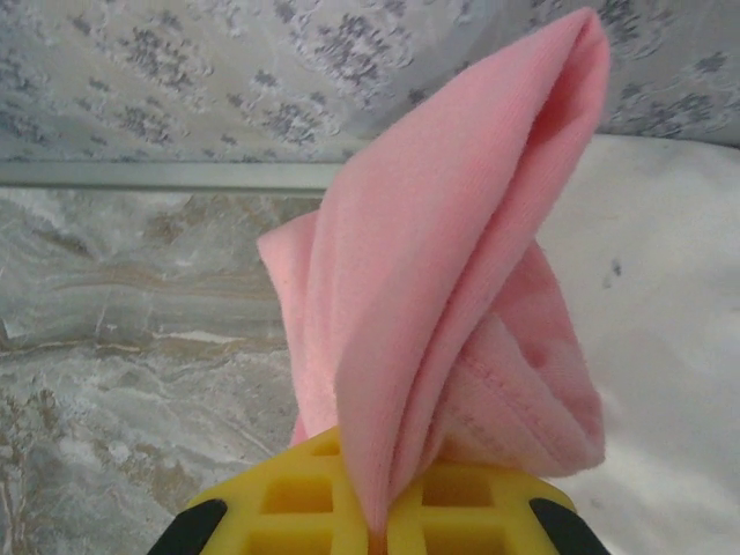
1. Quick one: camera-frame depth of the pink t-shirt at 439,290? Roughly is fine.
roughly 7 cm
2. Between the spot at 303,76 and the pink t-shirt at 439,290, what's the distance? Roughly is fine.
roughly 23 cm
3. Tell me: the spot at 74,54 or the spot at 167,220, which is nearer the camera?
the spot at 74,54
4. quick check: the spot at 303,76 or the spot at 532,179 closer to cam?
the spot at 532,179
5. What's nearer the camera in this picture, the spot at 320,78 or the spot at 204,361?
the spot at 320,78
